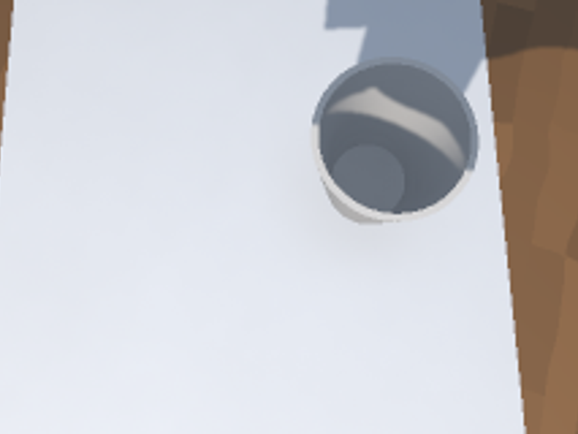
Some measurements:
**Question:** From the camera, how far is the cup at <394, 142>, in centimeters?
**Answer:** approx. 35.0cm

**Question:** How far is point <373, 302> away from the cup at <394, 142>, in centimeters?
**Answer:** approx. 8.6cm

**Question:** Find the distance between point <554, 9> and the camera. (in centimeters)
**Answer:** approx. 37.9cm

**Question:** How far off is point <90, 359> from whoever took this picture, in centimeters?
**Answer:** approx. 36.3cm

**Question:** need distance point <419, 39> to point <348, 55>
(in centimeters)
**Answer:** approx. 4.4cm

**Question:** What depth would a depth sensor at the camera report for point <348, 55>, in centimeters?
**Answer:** approx. 37.8cm

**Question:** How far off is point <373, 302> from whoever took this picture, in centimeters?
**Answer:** approx. 36.3cm

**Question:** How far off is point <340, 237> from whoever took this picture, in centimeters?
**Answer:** approx. 36.7cm

